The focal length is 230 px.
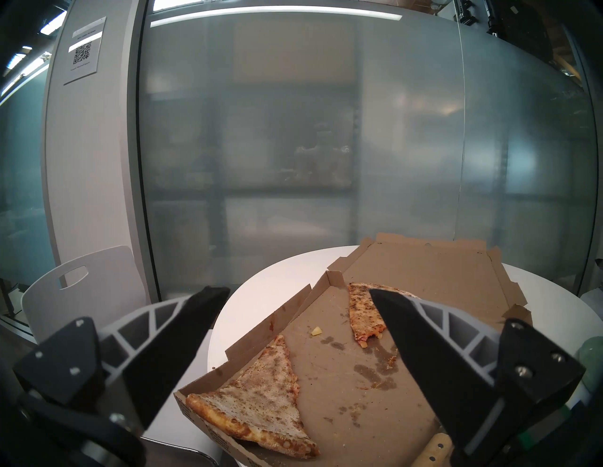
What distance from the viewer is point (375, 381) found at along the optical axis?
29.0 cm

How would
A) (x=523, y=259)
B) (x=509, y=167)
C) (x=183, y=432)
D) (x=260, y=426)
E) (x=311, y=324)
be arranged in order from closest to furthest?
(x=260, y=426)
(x=183, y=432)
(x=311, y=324)
(x=509, y=167)
(x=523, y=259)

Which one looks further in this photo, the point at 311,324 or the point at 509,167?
the point at 509,167

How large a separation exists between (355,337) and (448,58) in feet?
3.721

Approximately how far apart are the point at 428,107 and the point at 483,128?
28.4 centimetres

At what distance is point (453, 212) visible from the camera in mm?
960

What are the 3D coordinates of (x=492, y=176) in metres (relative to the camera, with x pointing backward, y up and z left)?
(-0.920, 0.250, -0.873)

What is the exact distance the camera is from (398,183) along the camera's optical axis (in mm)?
929

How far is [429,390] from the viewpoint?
0.069 meters

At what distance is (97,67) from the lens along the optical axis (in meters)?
0.694

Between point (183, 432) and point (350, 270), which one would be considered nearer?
point (183, 432)

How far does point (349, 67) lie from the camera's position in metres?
0.819

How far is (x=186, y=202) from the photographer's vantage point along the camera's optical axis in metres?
0.925

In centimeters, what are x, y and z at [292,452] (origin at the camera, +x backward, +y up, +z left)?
(-17.3, -19.7, 0.6)

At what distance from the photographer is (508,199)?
94.5cm

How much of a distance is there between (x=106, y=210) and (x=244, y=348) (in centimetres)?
91.2

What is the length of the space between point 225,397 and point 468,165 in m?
1.161

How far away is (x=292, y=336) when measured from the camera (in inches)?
15.23

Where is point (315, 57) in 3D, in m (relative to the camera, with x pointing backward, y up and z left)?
(-0.806, 0.670, -0.058)

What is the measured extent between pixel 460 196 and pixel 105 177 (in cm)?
149.2

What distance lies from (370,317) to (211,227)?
76.3cm

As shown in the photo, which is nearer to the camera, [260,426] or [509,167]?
[260,426]

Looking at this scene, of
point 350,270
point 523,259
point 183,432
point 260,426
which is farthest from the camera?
point 523,259
